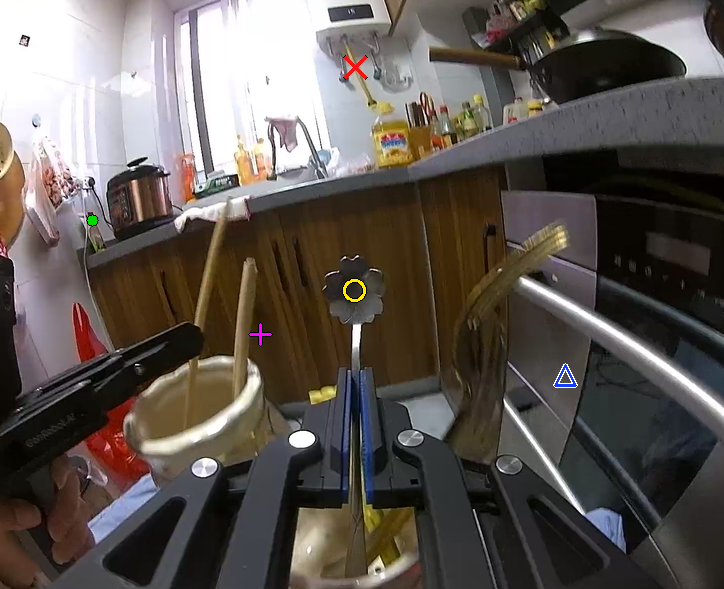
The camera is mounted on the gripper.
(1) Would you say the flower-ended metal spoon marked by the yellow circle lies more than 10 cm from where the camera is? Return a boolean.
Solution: True
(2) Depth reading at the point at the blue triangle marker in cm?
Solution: It's about 32.2 cm away.
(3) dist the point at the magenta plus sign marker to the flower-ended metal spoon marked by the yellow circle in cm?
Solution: Best guess: 87.8 cm.
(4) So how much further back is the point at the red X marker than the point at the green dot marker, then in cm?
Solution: The point at the red X marker sits 33.1 cm further back.
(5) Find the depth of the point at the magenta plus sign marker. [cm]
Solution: It's roughly 94.6 cm from the lens.
